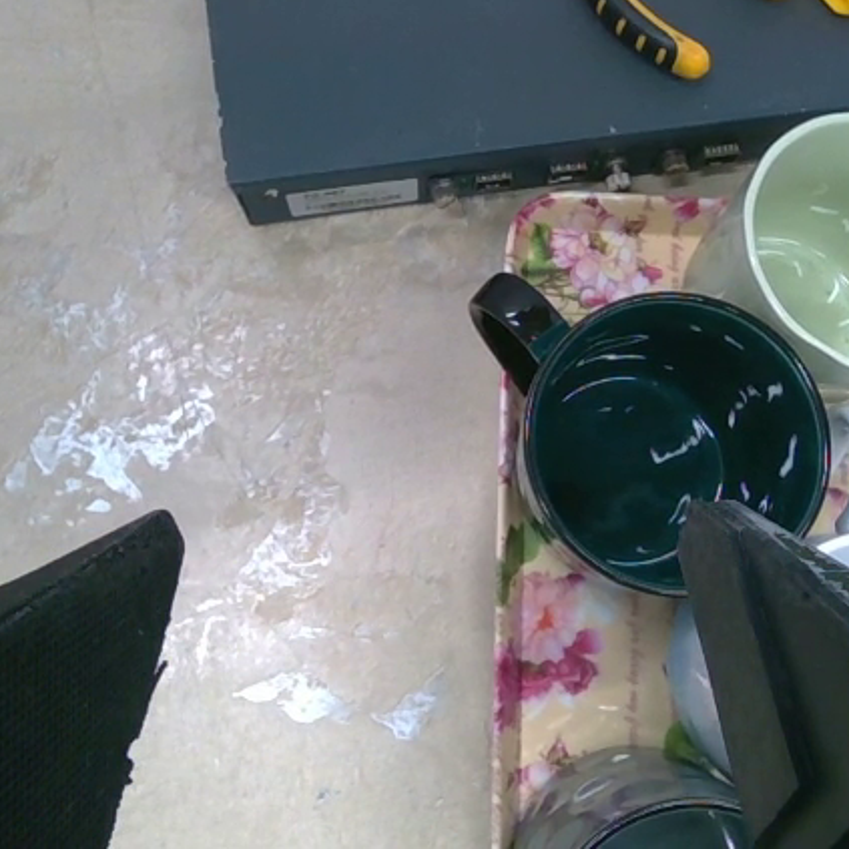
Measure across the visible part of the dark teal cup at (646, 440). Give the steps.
True span ≈ 8.8 cm
Endpoints: (521, 427), (828, 461)
Apparent span = sqrt((828 - 521)^2 + (461 - 427)^2) = 309 px
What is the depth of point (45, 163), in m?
0.344
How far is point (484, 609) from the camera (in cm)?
31.9
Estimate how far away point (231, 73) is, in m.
0.312
